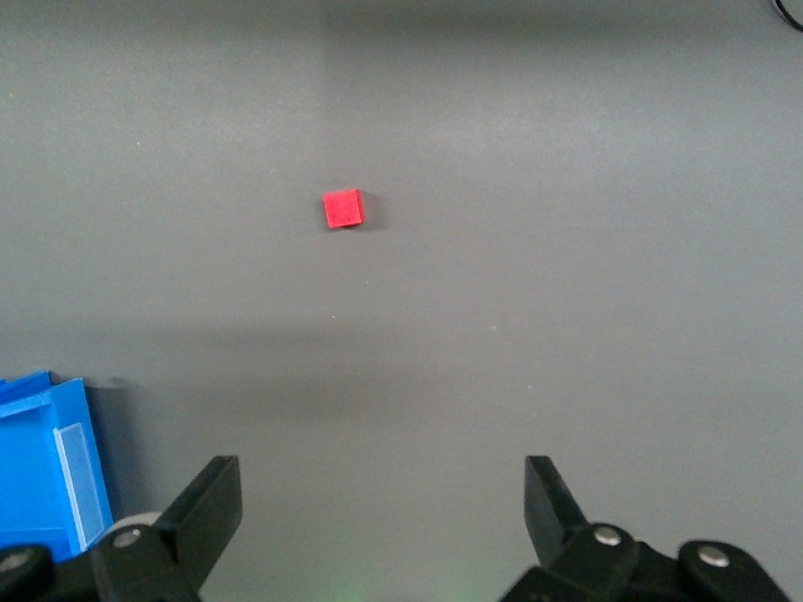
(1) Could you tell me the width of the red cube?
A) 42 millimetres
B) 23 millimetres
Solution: A
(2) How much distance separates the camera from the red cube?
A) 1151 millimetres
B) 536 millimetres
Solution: B
